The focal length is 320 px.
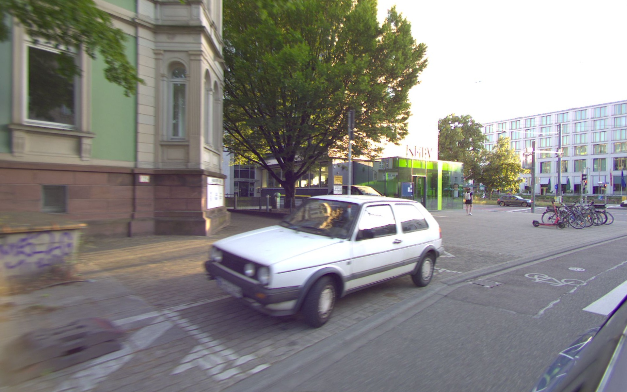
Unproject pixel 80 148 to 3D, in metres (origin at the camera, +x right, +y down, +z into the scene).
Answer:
(-5.61, -1.03, 7.94)

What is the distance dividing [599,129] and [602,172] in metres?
12.5

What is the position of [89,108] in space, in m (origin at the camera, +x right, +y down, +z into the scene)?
(-5.45, -1.99, 8.04)

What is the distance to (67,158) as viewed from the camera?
775 centimetres

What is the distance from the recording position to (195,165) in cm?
921

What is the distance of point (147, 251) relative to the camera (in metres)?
6.82

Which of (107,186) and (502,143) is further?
(502,143)

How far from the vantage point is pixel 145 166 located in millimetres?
9011

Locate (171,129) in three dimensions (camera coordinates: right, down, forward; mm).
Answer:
(-4815, -2131, 11373)

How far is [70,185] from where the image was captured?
7.77m

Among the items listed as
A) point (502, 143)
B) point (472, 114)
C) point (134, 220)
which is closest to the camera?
point (134, 220)

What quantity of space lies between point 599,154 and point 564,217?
289 feet

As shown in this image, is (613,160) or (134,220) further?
(613,160)

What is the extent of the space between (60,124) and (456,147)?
207 ft

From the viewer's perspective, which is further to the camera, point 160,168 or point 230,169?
point 230,169

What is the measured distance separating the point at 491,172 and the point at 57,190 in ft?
199

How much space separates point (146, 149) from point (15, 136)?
2712 millimetres

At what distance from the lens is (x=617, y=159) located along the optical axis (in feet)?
251

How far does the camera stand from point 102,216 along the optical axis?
8196mm

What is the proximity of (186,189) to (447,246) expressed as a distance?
7.36 m

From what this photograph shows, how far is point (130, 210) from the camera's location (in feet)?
28.7

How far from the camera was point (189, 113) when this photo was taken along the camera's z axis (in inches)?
364

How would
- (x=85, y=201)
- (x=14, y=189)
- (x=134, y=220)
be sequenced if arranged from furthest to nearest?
(x=134, y=220) > (x=85, y=201) > (x=14, y=189)
